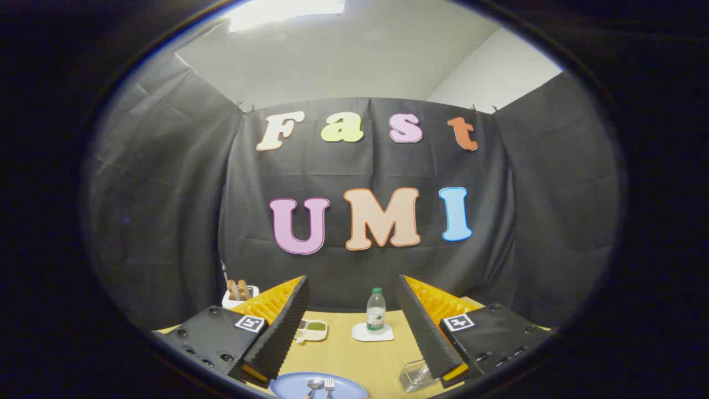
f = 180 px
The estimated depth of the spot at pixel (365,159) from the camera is 866 millimetres.
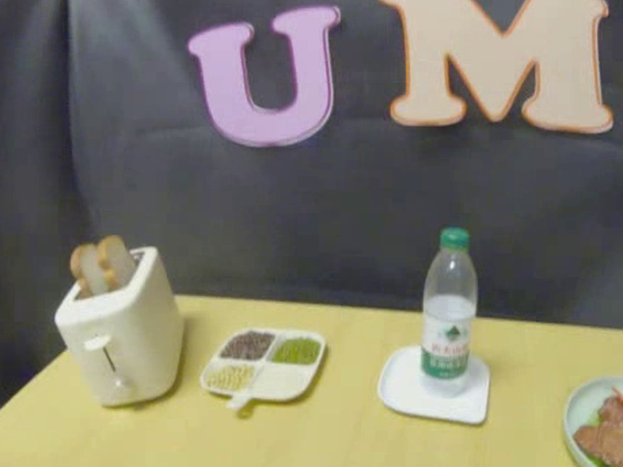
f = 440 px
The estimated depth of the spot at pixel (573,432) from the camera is 386 millimetres.
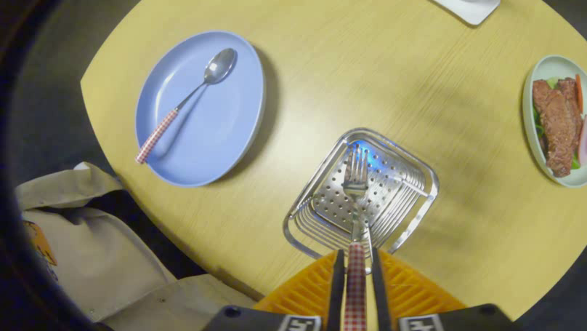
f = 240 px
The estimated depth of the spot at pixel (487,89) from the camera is 204 millimetres.
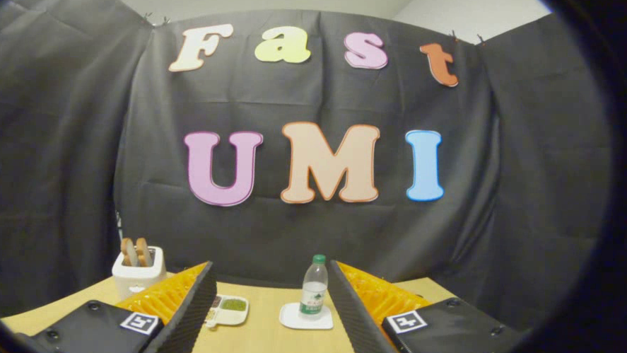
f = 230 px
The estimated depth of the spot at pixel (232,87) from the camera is 775 millimetres.
